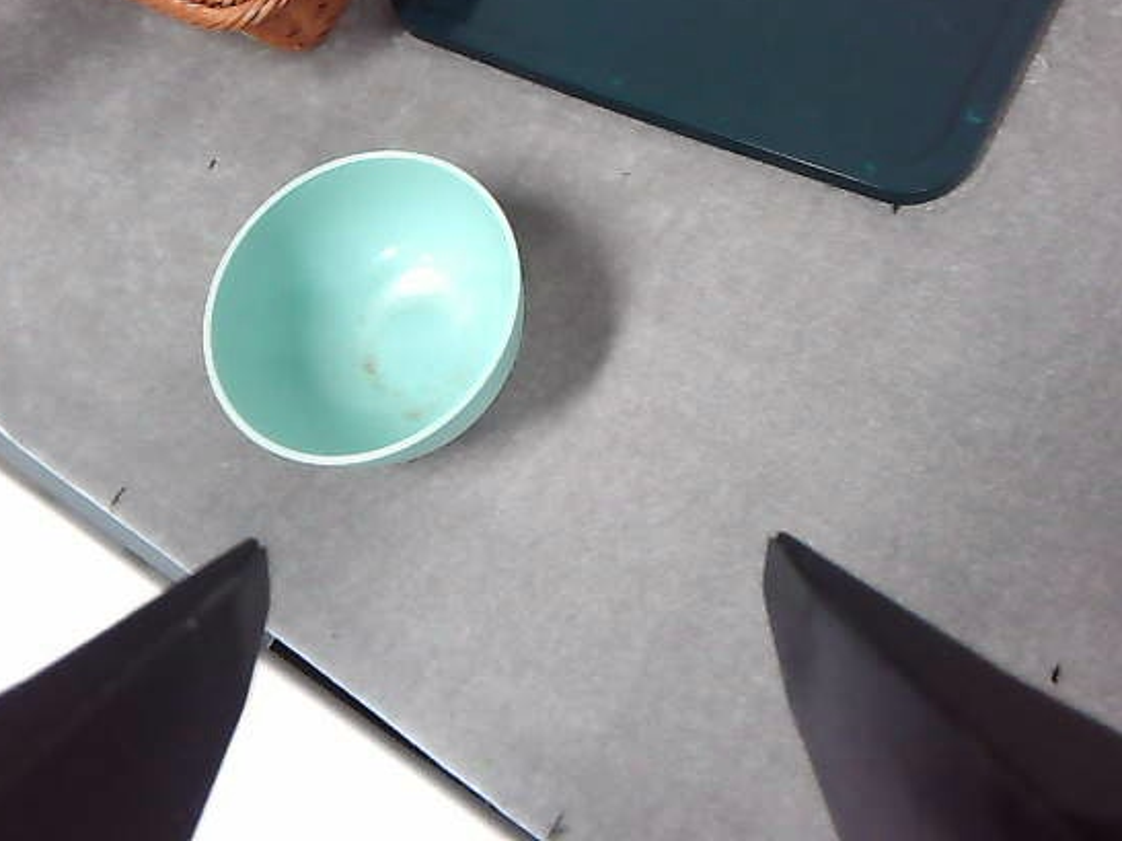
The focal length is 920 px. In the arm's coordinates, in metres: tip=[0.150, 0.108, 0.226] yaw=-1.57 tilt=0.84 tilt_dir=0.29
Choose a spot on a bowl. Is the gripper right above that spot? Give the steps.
Bowl: at (366, 311)
Going straight down, the gripper lands at: (703, 687)
Gap right in the picture ≈ -0.124 m
Gap up in the picture ≈ 0.146 m
Picture right, in the arm's axes = (cos(yaw), sin(yaw)) = (cos(-1.57), sin(-1.57)) = (0.001, -1.000)
Picture up, in the arm's axes = (-sin(yaw), cos(yaw)) = (1.000, 0.001)
Move = gap right × picture right + gap up × picture up = -0.124 × (0.001, -1.000) + 0.146 × (1.000, 0.001) = (0.146, 0.124) m
Goal = tip + move = (0.150, 0.108) + (0.146, 0.124) = (0.296, 0.232) m
Length of the move = √(0.146² + 0.124²) = 0.192 m
Lined up (within 0.02 m)? 0.192 ≥ 0.02, so no
